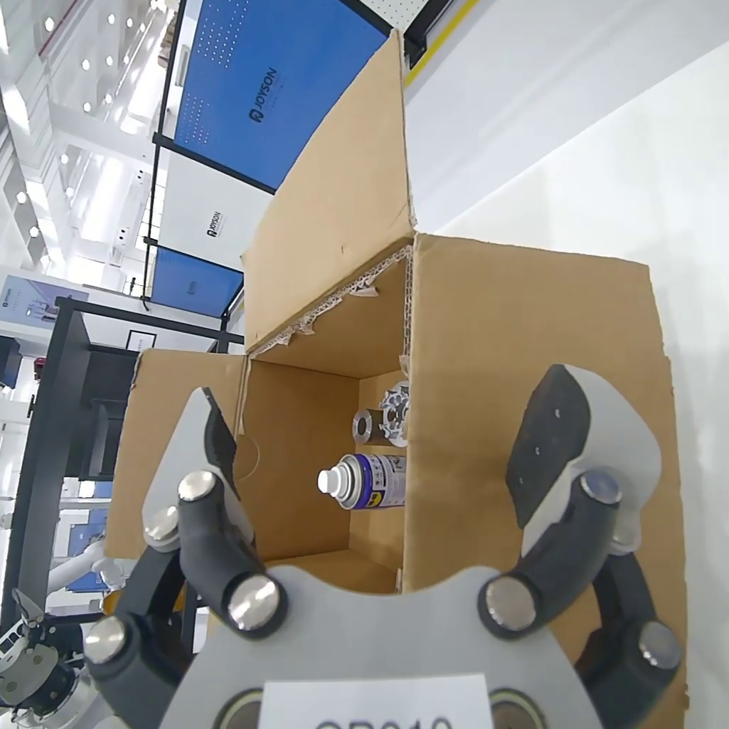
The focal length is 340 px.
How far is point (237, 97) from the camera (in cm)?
207.1
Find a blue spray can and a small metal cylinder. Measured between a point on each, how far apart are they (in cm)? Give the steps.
Blue spray can: at (370, 483), depth ≈ 27.2 cm
Small metal cylinder: at (364, 426), depth ≈ 39.7 cm
Offset across the image ≈ 2.5 cm
Depth offset = 39.7 - 27.2 = 12.5 cm
Straight-line distance = √(offset across the image² + depth offset²) = √(2.5² + 12.5²) = 12.7 cm
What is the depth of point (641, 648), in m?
0.063
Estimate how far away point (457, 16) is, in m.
1.650
